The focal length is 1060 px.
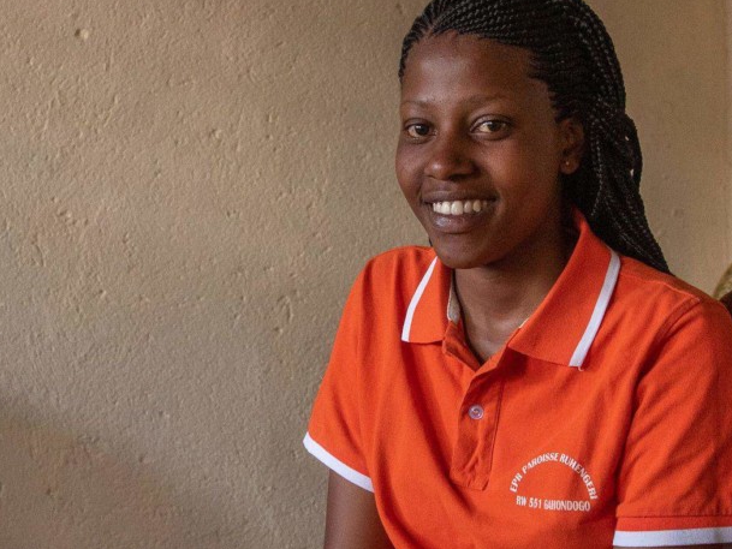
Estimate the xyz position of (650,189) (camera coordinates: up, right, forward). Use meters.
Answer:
(0.16, 0.55, 2.06)

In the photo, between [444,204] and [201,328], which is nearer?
[444,204]

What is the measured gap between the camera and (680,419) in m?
1.15

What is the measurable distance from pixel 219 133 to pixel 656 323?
80cm

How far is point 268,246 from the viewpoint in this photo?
1.75 metres

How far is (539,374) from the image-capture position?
4.14ft

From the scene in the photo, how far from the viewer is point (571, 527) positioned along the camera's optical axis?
3.95ft

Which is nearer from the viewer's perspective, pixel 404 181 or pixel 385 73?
pixel 404 181

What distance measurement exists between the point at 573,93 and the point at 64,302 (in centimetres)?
84

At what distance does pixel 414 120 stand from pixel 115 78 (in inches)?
22.4

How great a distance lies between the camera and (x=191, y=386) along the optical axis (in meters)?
1.73

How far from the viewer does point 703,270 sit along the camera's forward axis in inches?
84.2

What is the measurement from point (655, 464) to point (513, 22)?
0.53 m

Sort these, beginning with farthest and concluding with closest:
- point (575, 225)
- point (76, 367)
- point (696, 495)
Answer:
point (76, 367), point (575, 225), point (696, 495)

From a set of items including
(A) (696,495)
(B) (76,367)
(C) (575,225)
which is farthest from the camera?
(B) (76,367)

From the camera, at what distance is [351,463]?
4.69 ft

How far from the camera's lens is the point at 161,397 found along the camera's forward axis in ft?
5.62

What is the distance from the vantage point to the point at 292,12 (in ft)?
5.69

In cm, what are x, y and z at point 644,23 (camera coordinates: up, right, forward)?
(48, 53, 204)

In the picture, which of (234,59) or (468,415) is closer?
(468,415)

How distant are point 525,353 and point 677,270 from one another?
965 millimetres

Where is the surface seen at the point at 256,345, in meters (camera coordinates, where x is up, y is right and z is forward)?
(-0.12, -0.18, 1.76)

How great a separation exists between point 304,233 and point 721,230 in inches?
35.2
